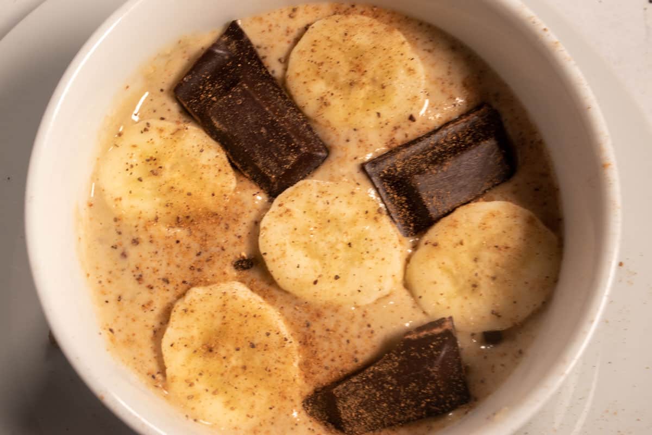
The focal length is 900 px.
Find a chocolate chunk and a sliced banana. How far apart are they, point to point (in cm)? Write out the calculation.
Chocolate chunk: at (250, 113), depth ≈ 17.8 cm
Sliced banana: at (485, 266), depth ≈ 17.5 cm
Gap in the image plane ≈ 5.5 cm
Depth gap = 17.8 - 17.5 = 0.3 cm
Total distance = √(gap in the image plane² + depth gap²) = √(5.5² + 0.3²) = 5.5 cm
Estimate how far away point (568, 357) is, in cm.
15.7
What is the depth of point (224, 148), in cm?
18.2
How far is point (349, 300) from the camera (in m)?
0.18
